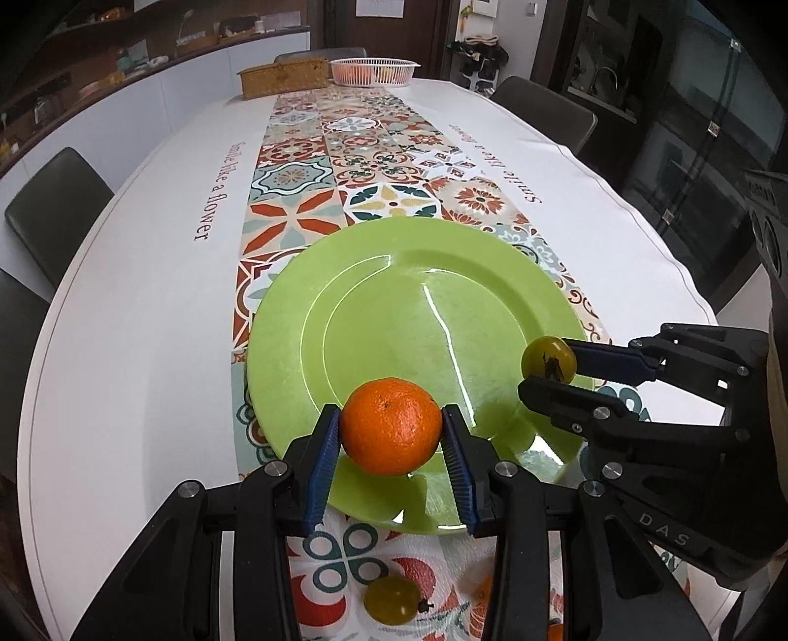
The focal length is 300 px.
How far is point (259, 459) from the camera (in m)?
0.151
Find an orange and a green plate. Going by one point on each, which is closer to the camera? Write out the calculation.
Orange: pixel (392, 425), depth ~ 10.2 cm
Green plate: pixel (375, 306), depth ~ 20.5 cm
Compare the depths: 10.2 < 20.5
Answer: orange
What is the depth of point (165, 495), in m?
0.129
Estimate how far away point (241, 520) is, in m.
0.054
